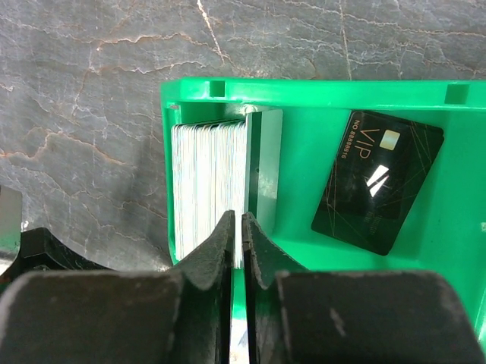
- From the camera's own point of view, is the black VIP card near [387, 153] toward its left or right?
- Right
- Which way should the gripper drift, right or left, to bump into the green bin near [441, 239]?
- Right
